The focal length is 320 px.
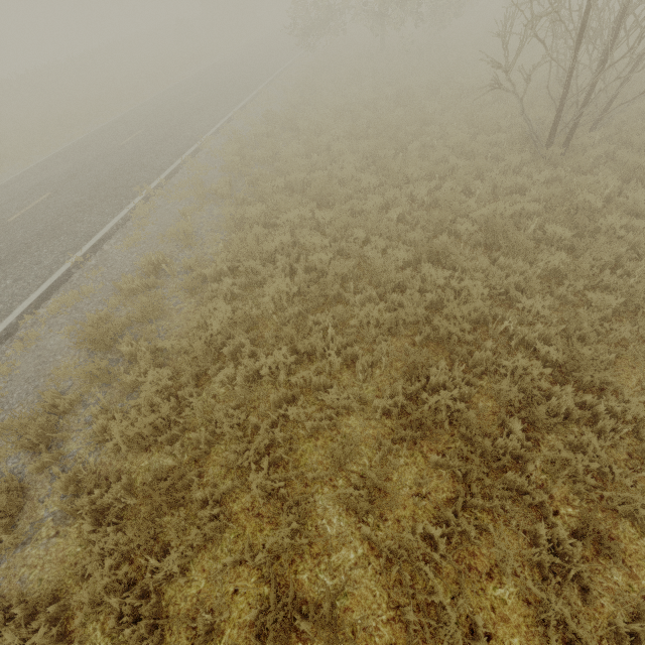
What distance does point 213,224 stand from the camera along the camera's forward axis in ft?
28.7

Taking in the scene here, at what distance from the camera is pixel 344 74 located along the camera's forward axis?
54.1ft

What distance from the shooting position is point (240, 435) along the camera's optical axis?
15.5 ft

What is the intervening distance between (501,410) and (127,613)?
16.0 feet

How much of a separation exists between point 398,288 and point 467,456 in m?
3.31

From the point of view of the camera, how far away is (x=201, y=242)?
8.20 metres

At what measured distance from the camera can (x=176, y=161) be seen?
38.5 feet

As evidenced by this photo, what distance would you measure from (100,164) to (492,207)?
13606 millimetres

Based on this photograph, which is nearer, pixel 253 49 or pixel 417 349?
pixel 417 349

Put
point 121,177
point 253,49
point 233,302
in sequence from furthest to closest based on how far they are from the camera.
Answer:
point 253,49, point 121,177, point 233,302

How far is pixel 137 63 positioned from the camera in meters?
30.5

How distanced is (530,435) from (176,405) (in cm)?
506

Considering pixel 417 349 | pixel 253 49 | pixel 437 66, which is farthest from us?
pixel 253 49

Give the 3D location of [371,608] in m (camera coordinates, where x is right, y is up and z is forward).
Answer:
(0.51, -2.98, 3.36)

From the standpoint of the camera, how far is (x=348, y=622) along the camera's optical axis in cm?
331

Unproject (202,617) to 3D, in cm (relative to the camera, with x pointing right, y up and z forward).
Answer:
(-123, -302, 331)

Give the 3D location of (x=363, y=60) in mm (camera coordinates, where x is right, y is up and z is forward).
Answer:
(2264, 14508, 17891)

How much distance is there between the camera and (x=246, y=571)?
370cm

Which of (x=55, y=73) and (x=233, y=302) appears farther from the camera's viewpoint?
(x=55, y=73)

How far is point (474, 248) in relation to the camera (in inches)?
275

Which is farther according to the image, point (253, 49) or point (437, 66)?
point (253, 49)

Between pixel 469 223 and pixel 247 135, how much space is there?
31.7ft

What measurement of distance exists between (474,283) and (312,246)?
3348 mm
